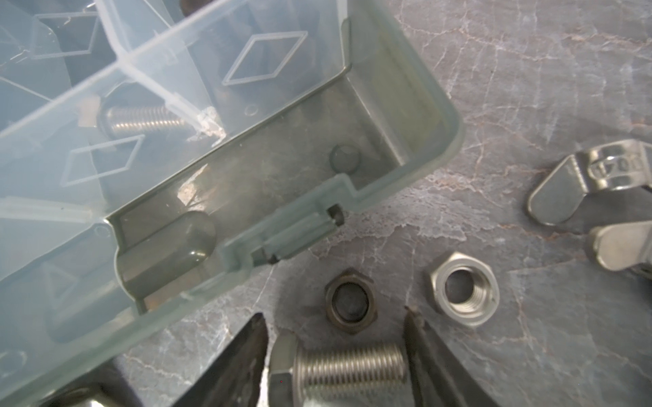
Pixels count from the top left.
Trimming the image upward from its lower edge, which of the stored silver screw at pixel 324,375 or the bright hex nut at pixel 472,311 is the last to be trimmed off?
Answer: The bright hex nut
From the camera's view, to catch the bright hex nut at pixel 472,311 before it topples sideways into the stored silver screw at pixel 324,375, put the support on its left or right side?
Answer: Left
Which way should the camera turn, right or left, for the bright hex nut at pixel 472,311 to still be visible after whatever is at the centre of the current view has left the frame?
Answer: Right
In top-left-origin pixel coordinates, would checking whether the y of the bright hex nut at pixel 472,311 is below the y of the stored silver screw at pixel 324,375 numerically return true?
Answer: Yes
